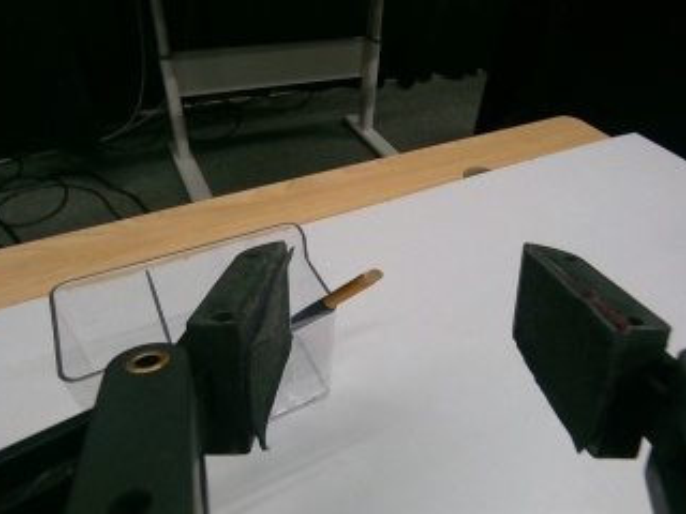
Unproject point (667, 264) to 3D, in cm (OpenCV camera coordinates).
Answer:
(30.4, 0.7, 42.3)

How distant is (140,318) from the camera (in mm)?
260

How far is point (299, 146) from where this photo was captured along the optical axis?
6.115 feet

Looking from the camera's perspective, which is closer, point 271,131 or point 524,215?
point 524,215

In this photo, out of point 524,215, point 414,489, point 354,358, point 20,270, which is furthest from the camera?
point 524,215

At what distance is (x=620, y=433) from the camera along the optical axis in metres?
0.073

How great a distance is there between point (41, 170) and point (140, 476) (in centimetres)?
194.8

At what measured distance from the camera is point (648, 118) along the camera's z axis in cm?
101.6

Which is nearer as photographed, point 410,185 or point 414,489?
point 414,489

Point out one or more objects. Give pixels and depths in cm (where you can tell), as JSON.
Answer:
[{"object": "clear box", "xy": [106, 311]}, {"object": "brush", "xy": [339, 296], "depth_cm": 23.4}]

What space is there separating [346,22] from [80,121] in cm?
99.4

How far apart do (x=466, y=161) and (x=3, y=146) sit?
1.770m

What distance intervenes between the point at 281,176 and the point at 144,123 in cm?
69.9

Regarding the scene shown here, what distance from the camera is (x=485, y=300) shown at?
0.378 metres

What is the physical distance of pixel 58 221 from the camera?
4.817ft

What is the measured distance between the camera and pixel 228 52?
5.125 feet

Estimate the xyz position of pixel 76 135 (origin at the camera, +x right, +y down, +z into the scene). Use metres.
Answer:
(-0.830, -0.377, 1.469)

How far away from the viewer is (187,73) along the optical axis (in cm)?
155.2
